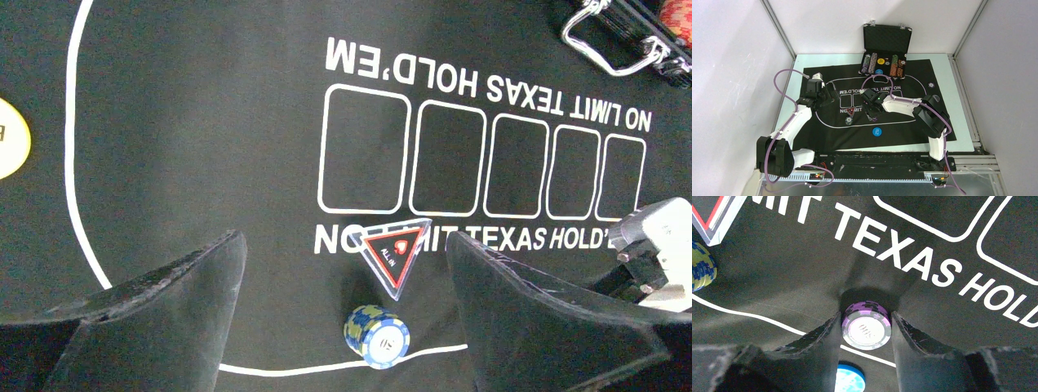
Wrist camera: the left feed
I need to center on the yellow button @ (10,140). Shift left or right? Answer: left
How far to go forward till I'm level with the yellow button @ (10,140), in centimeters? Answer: 6 cm
